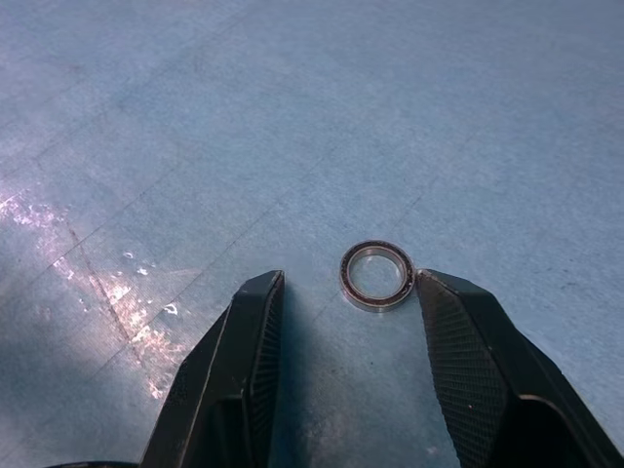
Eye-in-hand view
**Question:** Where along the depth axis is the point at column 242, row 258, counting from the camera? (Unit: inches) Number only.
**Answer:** 4.7

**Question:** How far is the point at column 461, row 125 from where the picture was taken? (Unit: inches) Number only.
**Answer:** 5.8

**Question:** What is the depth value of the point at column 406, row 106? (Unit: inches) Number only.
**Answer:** 6.1

